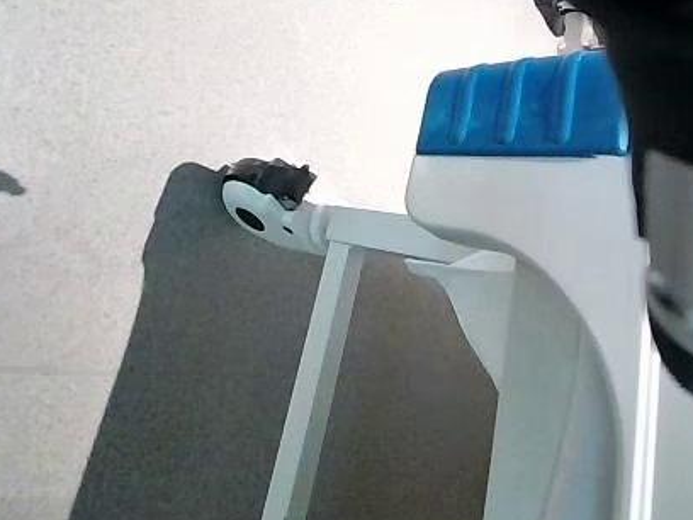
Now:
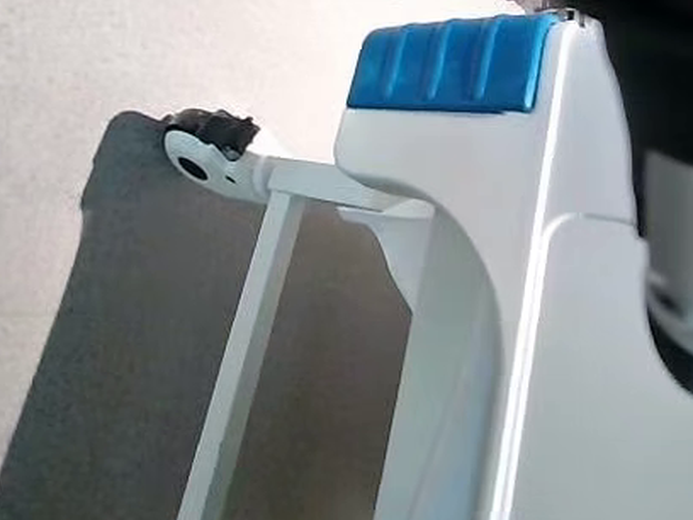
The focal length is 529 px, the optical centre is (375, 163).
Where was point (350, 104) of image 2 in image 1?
[420, 150]
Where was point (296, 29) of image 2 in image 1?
[349, 77]
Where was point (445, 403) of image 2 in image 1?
[545, 489]
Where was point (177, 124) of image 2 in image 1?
[234, 175]
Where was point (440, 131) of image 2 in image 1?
[523, 177]
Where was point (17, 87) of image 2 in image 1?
[86, 144]
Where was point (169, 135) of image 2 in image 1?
[226, 185]
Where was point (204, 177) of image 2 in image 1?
[261, 228]
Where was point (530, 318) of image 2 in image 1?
[649, 393]
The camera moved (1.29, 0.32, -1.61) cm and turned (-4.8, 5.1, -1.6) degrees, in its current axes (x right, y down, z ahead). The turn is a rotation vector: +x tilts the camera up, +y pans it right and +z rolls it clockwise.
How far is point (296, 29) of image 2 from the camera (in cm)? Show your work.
Match in image 1: (349, 77)
Lens distortion: small
Without the rotation = (349, 77) rotated by (4.8, -5.1, 1.6) degrees = (304, 28)
Shift in x = 304 − 296 = 8 px, too small to triangulate
Depth by eye ≈ 76.8 cm
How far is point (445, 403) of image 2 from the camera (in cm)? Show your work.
Match in image 1: (545, 489)
Lens distortion: small
Without the rotation = (545, 489) rotated by (4.8, -5.1, 1.6) degrees = (480, 428)
Shift in x = 480 − 445 = 35 px
Pixels from centre = 480 − 375 = 105 px
Depth = (focal length × move right − pixels from centre × move ahead) / shift = (529 × 1.29 − 105 × (-1.61)) / 35 = (682.41 − (-169.05)) / 35 = 851.46 / 35 = 24.3 cm
